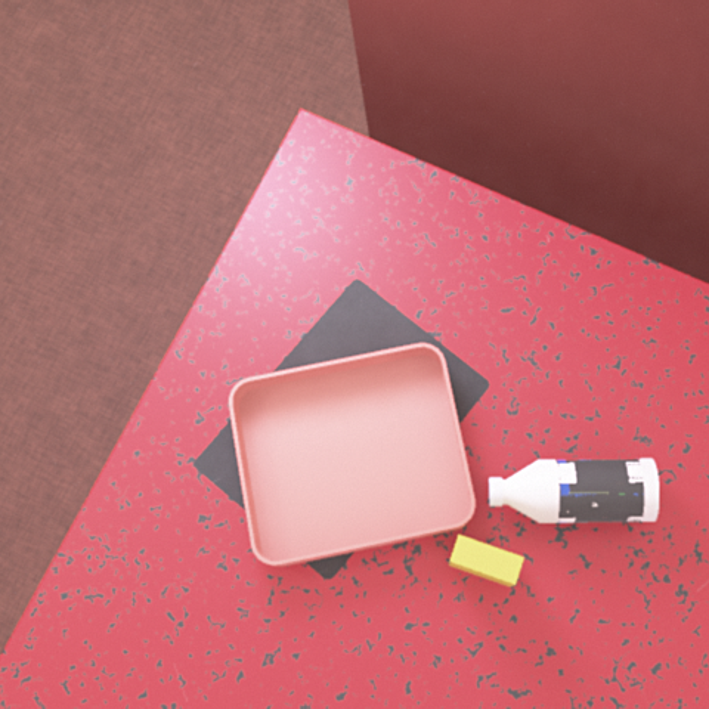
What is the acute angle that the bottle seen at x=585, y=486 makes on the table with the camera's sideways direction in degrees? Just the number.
0
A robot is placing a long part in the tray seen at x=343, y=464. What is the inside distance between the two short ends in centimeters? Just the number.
23
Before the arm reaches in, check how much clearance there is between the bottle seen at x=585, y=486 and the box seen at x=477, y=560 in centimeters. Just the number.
4
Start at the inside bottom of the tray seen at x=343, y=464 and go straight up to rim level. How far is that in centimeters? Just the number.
4
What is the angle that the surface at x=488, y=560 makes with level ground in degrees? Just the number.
0
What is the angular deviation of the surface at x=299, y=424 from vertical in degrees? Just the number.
90
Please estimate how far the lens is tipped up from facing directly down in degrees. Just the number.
15
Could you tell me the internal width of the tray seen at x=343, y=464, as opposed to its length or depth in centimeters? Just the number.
20
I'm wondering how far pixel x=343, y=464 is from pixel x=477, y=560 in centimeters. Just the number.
20
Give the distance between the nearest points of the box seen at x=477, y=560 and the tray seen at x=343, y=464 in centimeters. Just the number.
1
